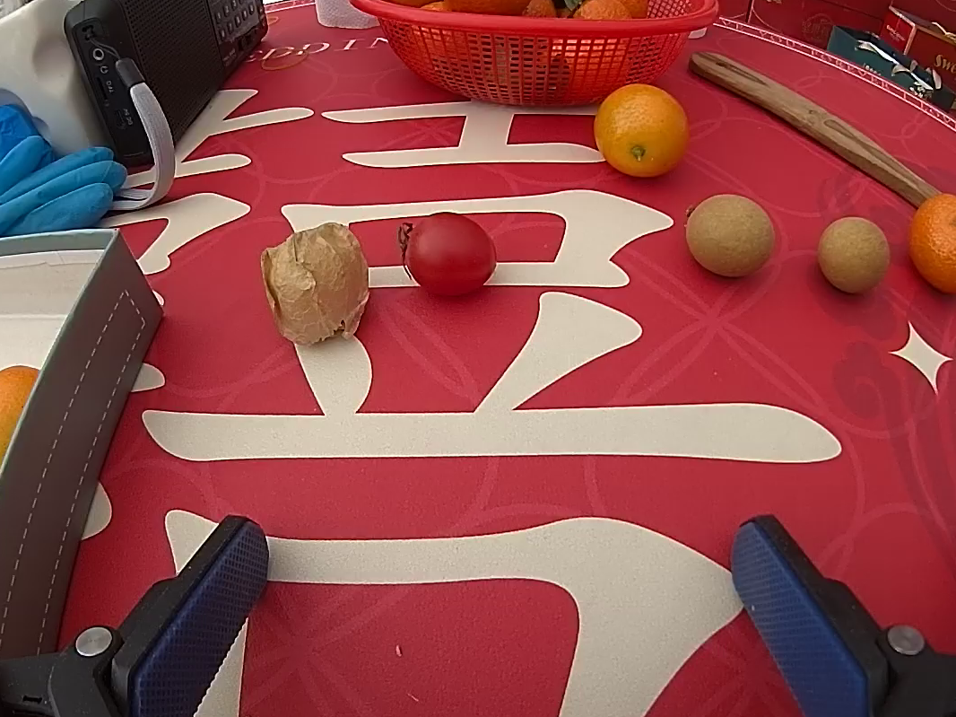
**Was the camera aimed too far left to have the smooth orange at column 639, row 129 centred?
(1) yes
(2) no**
1

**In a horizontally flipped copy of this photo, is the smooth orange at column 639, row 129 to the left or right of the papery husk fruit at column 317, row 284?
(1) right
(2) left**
2

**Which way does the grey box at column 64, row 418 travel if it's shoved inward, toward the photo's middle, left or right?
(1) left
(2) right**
2

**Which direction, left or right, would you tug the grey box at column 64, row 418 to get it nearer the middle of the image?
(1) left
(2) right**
2

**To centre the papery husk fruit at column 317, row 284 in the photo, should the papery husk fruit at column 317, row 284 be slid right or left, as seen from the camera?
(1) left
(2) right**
2

